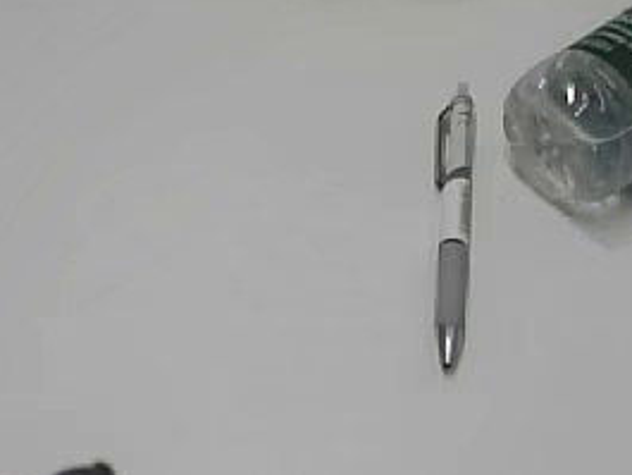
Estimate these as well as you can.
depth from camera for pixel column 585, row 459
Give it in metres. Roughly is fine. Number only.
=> 0.39
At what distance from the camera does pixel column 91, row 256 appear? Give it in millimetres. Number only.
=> 467
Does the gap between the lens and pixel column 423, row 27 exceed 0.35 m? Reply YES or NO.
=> YES
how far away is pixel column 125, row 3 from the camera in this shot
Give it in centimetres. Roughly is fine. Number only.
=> 57
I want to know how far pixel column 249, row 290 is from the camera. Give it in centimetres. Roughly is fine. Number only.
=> 45
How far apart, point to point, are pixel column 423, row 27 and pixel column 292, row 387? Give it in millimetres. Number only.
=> 206
